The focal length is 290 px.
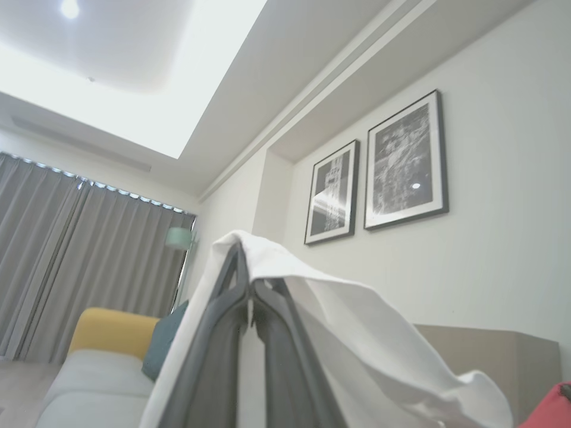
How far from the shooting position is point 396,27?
1495mm

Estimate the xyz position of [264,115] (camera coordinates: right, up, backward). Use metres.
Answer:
(-0.175, 0.800, -2.397)

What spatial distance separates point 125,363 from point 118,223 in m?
1.997

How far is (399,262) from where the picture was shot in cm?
133.9

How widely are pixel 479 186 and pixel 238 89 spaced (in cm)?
168.9

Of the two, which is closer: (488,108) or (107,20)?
(488,108)

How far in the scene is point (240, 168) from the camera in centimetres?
283.5

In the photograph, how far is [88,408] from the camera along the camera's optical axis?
3.221 ft

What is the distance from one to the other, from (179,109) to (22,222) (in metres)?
2.166

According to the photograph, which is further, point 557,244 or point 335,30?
point 335,30

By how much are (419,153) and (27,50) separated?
2983mm

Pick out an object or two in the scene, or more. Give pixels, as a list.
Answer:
- white sleeve [342, 320]

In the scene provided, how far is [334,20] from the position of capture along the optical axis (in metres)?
1.679

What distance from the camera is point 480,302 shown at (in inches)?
40.31

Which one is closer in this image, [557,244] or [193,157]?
[557,244]

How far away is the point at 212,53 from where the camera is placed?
1998 mm

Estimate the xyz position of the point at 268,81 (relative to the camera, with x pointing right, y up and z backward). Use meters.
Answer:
(-0.123, 0.937, -2.095)

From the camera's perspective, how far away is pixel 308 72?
6.546 feet
